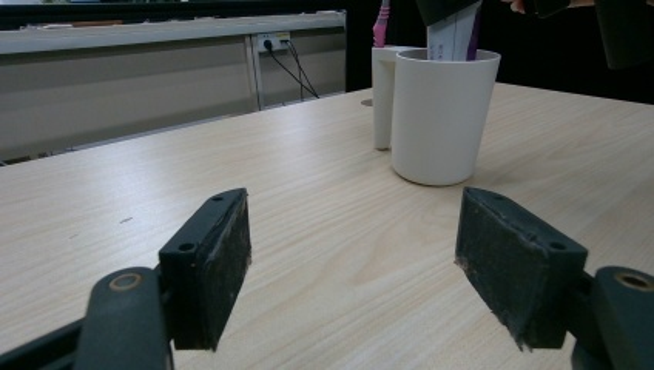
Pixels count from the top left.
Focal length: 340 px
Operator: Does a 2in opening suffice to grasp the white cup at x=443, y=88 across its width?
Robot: No
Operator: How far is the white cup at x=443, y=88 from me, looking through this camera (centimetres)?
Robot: 23.2cm
